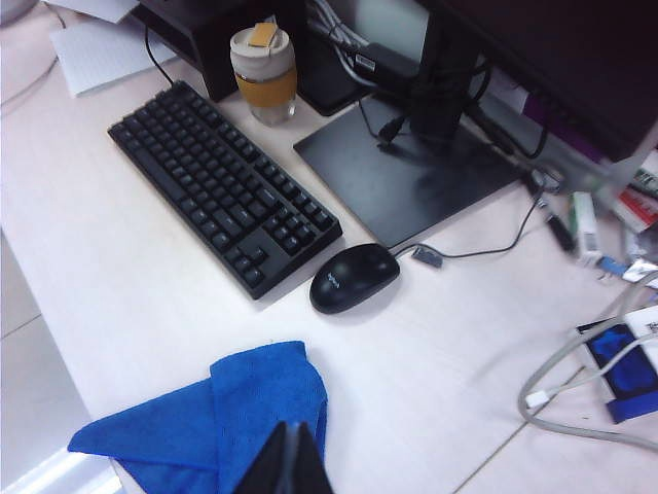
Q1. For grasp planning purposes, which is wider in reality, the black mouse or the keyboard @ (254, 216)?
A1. the keyboard

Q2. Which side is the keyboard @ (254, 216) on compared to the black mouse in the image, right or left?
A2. left

